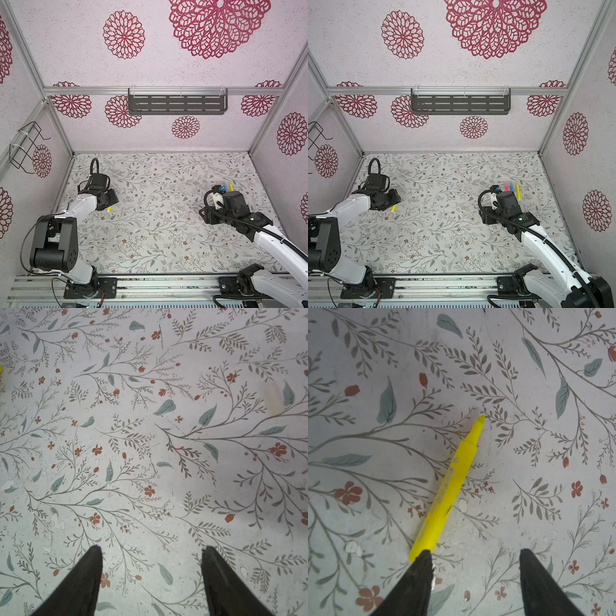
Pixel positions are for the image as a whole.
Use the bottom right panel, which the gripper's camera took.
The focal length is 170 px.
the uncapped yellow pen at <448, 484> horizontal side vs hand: Left.
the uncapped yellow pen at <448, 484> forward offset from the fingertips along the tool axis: 5.0 cm.
